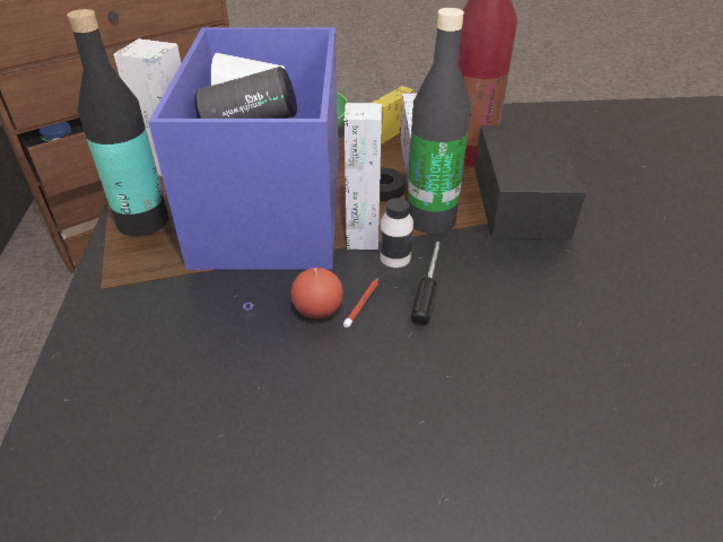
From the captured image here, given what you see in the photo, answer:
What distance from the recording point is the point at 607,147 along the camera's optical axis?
1.062 metres

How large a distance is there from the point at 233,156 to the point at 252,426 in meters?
0.307

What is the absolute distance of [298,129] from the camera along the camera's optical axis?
66.9 cm

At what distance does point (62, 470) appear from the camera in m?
0.584

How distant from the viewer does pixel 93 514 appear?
55.0 centimetres

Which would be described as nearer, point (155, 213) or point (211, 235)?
point (211, 235)

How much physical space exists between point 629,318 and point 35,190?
1.640 metres

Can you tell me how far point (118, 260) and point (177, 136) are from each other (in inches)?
9.47

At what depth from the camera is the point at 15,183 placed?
6.944 feet

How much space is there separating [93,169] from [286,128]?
4.040 ft

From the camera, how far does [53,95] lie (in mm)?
1601

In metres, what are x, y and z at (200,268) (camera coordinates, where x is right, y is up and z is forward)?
(-0.219, 0.004, 0.806)

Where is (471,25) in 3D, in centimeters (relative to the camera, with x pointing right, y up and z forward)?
(16.1, 35.9, 86.4)

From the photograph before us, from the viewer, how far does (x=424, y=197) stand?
831 mm

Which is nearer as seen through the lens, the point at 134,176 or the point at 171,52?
the point at 134,176

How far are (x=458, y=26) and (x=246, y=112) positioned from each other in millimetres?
284

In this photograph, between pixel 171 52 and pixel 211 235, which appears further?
pixel 171 52

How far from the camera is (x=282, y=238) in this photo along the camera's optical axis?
2.537 ft

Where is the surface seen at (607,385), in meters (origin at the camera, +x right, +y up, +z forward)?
(0.275, -0.128, 0.663)

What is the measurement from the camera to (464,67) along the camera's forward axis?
90.7cm

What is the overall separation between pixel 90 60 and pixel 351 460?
558 mm
